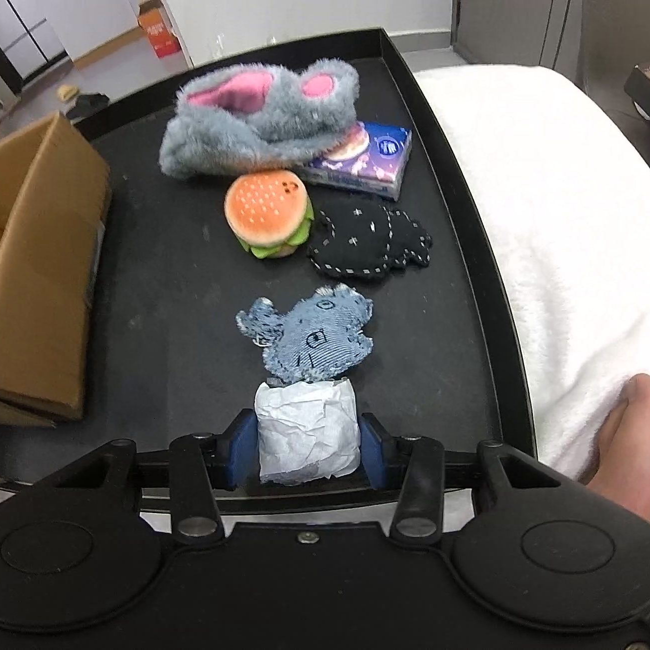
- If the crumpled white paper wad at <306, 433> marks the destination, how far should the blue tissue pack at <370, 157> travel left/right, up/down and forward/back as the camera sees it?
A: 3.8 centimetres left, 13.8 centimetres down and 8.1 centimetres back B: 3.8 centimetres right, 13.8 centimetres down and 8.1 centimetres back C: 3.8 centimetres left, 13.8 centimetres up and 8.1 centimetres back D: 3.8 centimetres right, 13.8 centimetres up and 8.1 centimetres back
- A
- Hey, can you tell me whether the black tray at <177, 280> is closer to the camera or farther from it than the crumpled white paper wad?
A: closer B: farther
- B
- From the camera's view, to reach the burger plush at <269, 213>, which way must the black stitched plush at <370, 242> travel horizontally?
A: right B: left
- B
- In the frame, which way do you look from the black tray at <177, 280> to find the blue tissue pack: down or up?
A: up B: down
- A
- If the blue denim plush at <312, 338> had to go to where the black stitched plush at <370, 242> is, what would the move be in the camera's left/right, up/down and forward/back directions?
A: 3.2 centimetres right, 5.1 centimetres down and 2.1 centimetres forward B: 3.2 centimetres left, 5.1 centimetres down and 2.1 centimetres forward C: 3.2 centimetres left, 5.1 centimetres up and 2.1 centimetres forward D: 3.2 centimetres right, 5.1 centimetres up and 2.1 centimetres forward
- D
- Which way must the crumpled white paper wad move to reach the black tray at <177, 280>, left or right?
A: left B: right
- A
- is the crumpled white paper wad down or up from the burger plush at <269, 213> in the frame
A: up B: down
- B
